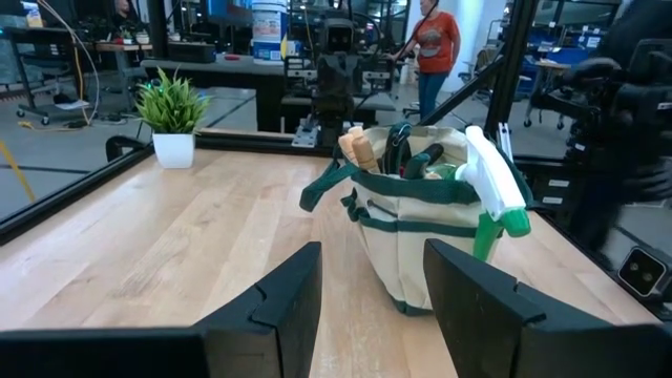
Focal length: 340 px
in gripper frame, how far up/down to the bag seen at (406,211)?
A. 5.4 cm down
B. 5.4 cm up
A
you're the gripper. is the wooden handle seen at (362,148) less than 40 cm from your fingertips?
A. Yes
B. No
A
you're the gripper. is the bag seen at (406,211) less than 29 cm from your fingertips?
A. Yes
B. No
A
